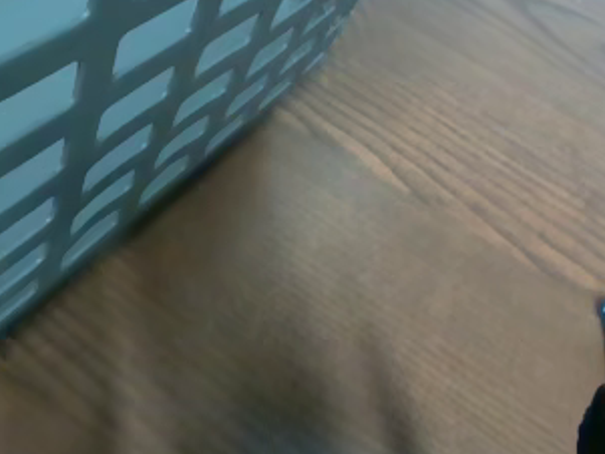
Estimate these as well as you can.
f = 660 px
quick check: pixel x=551, y=61 or pixel x=137, y=113 closer to cam?
(A) pixel x=551, y=61
(B) pixel x=137, y=113
(B) pixel x=137, y=113
I need the depth offset of pixel x=372, y=9 relative to pixel x=77, y=109, please.
(A) 14.7 centimetres
(B) 28.9 centimetres
(B) 28.9 centimetres
If I'm looking through this camera, how far away is pixel x=208, y=444?
(A) 16.2 centimetres
(B) 23.0 centimetres
(B) 23.0 centimetres
depth check: pixel x=555, y=390 beyond pixel x=318, y=129?
(A) No
(B) Yes
(A) No
Estimate how far pixel x=208, y=444 lies from pixel x=137, y=113 in the physical scene.
(A) 5.8 centimetres
(B) 60.1 centimetres
(C) 12.6 centimetres
(D) 27.5 centimetres
(C) 12.6 centimetres
